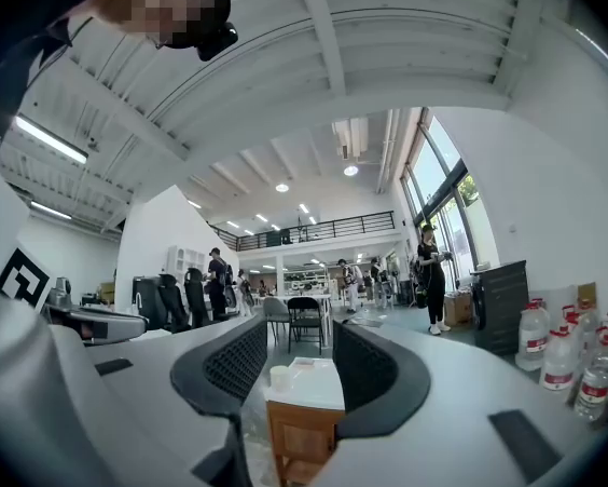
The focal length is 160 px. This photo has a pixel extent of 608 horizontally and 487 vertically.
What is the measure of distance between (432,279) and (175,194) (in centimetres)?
556.6

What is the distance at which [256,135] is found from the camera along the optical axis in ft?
4.532

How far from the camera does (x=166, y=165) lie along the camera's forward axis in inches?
62.25

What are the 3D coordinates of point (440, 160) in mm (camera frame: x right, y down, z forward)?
(3023, -1790, 2730)

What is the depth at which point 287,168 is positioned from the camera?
6298 mm

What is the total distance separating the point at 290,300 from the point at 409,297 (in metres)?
4.336

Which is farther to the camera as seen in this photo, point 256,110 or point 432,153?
point 432,153

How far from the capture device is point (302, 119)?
4.049 feet

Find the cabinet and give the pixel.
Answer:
[303, 428]

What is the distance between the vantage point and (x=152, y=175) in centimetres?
168.2

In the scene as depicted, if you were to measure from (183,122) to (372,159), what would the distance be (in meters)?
5.930

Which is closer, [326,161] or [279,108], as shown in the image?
[279,108]

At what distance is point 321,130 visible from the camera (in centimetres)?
456.7

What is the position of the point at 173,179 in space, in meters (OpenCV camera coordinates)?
(-1.773, -0.848, 1.745)

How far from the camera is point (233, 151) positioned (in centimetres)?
149.6

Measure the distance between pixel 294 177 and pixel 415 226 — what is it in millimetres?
5185

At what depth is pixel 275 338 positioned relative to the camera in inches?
102.28

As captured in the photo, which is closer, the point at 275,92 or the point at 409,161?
the point at 275,92
